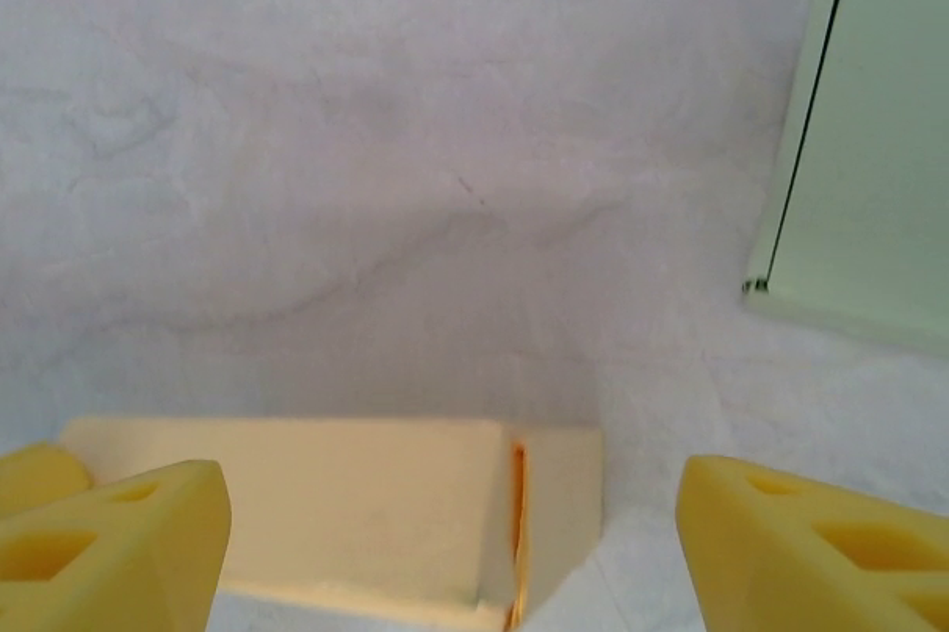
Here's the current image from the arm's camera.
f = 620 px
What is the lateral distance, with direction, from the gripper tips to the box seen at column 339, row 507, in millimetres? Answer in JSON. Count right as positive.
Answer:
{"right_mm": -26}
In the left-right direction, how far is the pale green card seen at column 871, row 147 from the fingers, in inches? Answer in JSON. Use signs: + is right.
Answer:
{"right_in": 4.7}
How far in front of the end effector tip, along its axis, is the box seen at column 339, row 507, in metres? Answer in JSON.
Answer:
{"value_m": 0.038}
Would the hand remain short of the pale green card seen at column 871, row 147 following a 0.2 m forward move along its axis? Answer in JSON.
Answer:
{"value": false}
